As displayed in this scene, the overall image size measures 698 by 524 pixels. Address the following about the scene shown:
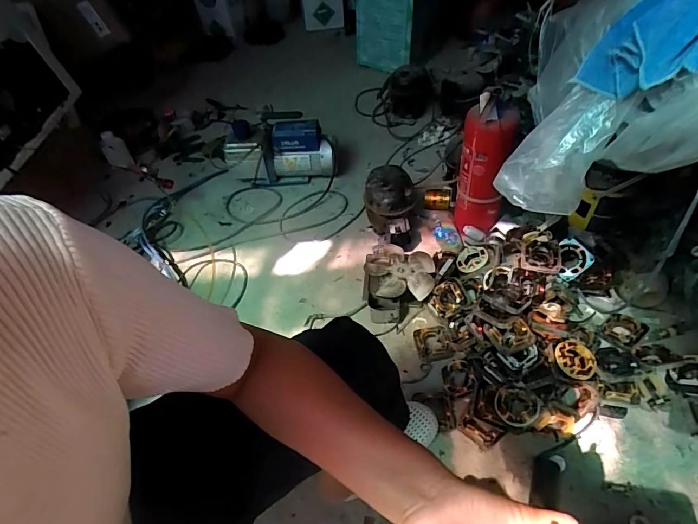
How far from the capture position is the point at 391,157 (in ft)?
4.994

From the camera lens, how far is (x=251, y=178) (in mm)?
1399

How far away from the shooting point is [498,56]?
1.492m

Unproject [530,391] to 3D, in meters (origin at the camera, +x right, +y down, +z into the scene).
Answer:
(0.357, 0.255, 0.786)

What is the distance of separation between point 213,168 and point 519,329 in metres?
1.147

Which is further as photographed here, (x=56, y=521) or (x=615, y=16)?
(x=615, y=16)

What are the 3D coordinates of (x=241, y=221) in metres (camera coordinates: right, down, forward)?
(-0.356, -0.135, 1.319)

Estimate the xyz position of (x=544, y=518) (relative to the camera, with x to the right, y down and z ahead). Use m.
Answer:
(0.145, 0.190, 0.295)

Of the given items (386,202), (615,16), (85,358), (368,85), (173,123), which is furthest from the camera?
(368,85)

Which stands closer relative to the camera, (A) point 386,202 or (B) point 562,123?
(B) point 562,123

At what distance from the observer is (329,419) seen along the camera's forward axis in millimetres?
346

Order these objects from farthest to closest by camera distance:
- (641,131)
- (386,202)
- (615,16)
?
(386,202), (615,16), (641,131)

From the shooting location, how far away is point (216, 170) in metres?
1.429

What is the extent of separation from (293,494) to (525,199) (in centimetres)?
68.2

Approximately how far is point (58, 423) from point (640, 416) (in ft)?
3.235

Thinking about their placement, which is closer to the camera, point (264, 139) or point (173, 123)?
point (264, 139)

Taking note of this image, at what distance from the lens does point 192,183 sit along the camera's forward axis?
1.477 meters

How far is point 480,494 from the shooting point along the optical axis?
0.303 metres

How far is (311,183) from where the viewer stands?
1.403m

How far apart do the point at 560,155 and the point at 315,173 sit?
36.84 inches

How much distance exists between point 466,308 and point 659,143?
1.722ft

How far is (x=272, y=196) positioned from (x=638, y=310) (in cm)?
111.4

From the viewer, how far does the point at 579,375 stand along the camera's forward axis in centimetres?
79.3
